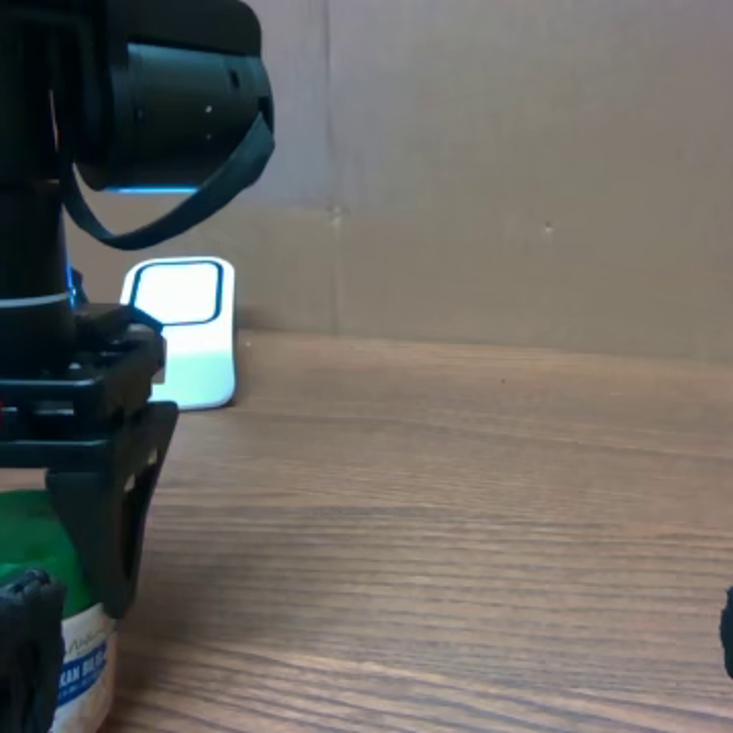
1. The label at (86, 679) right of the gripper?
No.
2. how far forward must the claw go to be level with the label at (86, 679)
Around 9.8 cm.
3. Up or down in my own frame, to aim at the label at (86, 679)?
Down.
